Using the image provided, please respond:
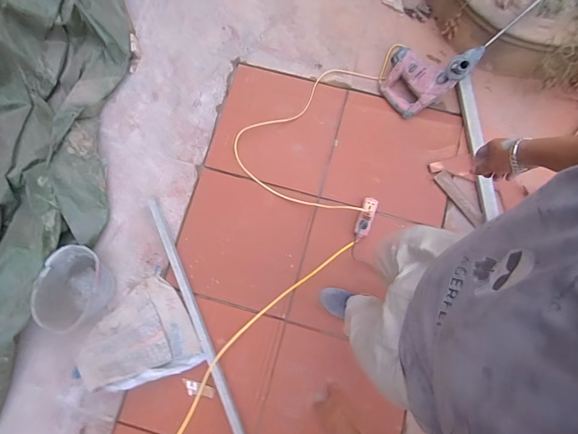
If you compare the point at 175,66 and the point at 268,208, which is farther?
the point at 175,66

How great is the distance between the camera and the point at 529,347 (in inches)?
8.67

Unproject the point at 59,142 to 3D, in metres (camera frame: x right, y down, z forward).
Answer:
(-0.932, -0.302, 1.418)

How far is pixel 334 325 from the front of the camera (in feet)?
4.474

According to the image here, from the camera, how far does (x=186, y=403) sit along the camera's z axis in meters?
1.396

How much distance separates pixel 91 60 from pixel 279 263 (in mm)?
1182

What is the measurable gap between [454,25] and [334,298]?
131.3 centimetres

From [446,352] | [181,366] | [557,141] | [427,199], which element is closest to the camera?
[446,352]

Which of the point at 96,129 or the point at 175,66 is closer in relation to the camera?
the point at 96,129

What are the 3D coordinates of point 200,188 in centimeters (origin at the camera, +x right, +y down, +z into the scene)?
(-37.4, -12.0, 147.3)

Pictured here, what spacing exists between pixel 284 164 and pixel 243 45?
631 millimetres

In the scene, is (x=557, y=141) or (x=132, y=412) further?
(x=132, y=412)

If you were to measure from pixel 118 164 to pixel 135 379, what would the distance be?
87.4cm

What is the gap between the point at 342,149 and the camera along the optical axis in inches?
60.27

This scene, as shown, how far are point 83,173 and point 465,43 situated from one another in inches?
68.68

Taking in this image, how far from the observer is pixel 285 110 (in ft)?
5.076

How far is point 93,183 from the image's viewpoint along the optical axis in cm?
139.6

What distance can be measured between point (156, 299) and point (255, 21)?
1.345m

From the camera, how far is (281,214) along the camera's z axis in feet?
4.747

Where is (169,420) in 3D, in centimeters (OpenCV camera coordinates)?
(-45.5, 77.9, 133.1)

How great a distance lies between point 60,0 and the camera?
1496 mm

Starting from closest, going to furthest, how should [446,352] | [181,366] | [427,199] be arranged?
[446,352] < [181,366] < [427,199]

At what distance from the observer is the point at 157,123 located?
153.3 centimetres
